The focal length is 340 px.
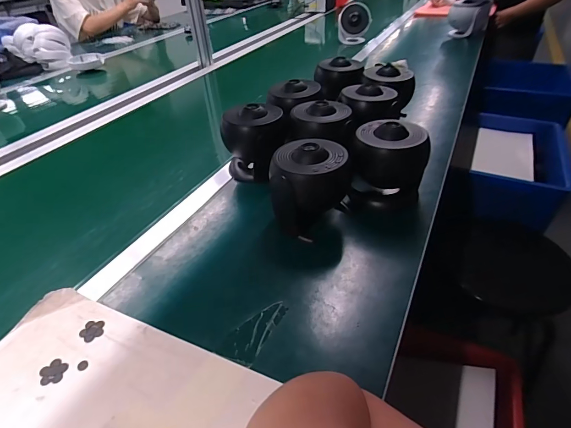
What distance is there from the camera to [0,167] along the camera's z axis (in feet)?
2.440

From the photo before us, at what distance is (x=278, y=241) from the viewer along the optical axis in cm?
53.1

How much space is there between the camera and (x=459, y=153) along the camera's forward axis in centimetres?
126.6

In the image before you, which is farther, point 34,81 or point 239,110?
point 34,81

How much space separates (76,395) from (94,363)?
0.033m

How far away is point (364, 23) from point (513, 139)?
705mm

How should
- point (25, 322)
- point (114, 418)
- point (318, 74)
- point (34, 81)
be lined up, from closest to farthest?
1. point (114, 418)
2. point (25, 322)
3. point (318, 74)
4. point (34, 81)

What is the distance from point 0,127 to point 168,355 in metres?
1.045

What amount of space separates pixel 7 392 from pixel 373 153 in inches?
20.40

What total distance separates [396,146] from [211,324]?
34.7cm

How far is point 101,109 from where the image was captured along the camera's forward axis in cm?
94.6

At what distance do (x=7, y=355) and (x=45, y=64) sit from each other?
1.280m

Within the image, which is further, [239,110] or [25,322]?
[239,110]

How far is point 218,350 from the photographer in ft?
1.218

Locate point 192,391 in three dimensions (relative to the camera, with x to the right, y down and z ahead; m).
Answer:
(-0.092, 0.176, 0.341)

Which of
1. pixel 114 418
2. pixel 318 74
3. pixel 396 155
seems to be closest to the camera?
pixel 114 418

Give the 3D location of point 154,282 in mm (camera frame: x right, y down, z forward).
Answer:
(-178, 93, 467)

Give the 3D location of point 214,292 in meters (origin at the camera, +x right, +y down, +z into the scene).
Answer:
(-0.092, 0.101, 0.445)

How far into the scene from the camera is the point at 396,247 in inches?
19.97

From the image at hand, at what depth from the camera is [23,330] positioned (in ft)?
1.310

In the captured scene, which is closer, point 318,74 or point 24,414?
point 24,414

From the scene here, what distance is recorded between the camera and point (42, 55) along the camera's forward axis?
1.270m

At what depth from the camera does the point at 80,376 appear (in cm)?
35.8
